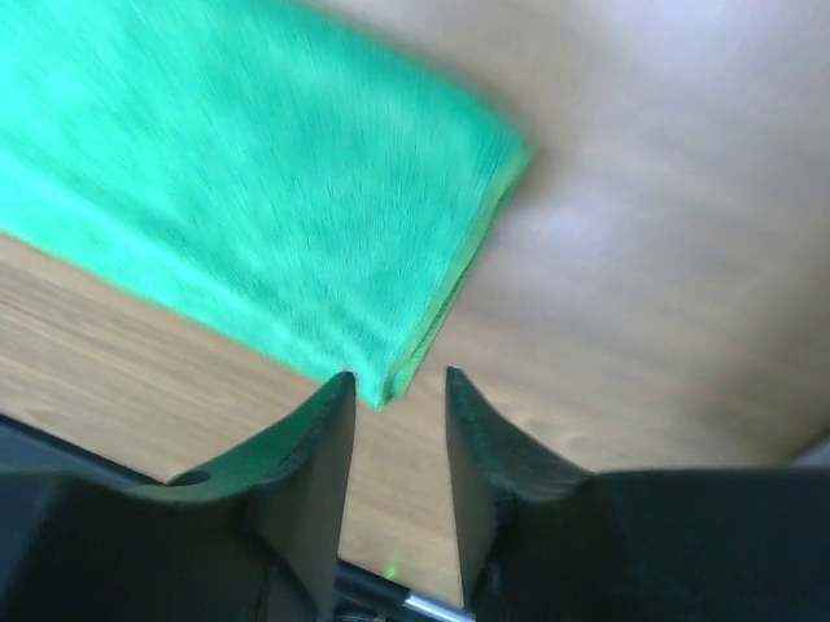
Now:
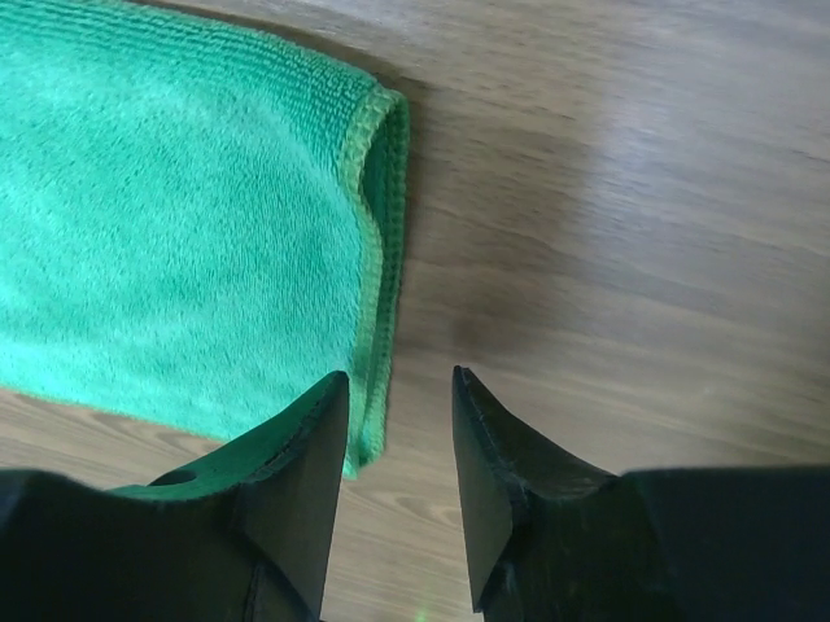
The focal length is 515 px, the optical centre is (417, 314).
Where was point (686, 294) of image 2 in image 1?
[758, 190]
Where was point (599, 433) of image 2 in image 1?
[652, 321]
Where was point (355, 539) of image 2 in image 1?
[386, 436]
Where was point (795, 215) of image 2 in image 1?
out of view
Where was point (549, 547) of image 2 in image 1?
on the gripper
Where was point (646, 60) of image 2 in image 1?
out of view
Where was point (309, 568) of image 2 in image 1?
on the gripper
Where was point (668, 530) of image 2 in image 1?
on the gripper
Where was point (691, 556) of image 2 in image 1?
on the gripper
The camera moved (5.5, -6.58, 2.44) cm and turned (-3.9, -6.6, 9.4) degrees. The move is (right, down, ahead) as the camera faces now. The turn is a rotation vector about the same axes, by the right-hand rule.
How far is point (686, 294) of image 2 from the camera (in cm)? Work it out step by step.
Same point in image 1: (758, 190)
Lens distortion: small
Corrected for the turn = (758, 190) rotated by (3.9, 6.6, -9.4) degrees = (829, 74)
Shift in y = 74 - 294 = -220 px
Pixels from centre = 74 - 314 = -240 px
Depth = (focal length · move down - pixels from centre · move ahead) / shift = (515 · (-6.58) - (-240) · 2.44) / (-220) = (-3388.7 - (-585.6)) / (-220) = -2803.1 / (-220) = 12.7 cm
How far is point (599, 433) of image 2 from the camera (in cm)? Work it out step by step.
Same point in image 1: (652, 321)
Lens distortion: small
Corrected for the turn = (652, 321) rotated by (3.9, 6.6, -9.4) degrees = (724, 239)
Shift in y = 239 - 433 = -194 px
Pixels from centre = 239 - 314 = -75 px
Depth = (focal length · move down - pixels from centre · move ahead) / shift = (515 · (-6.58) - (-75) · 2.44) / (-194) = (-3388.7 - (-183)) / (-194) = -3205.7 / (-194) = 16.5 cm
